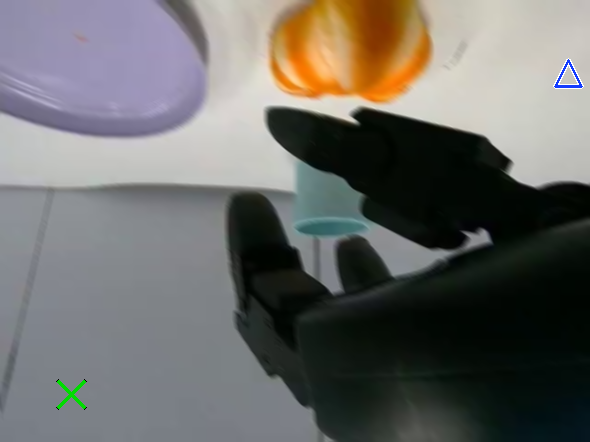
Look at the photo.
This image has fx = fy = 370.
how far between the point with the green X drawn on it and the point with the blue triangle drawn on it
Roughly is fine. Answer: 24 inches
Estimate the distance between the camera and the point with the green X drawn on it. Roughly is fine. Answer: 17 inches
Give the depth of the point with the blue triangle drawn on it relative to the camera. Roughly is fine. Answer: 12 inches
